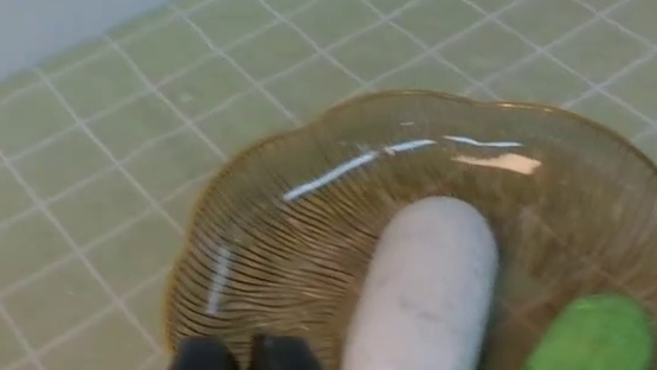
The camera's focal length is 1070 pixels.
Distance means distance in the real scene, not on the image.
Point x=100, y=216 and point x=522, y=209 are 21 centimetres apart.
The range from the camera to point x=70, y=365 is 48 centimetres.
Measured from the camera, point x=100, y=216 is 53 centimetres away.
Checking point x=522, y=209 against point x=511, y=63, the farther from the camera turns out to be point x=511, y=63.
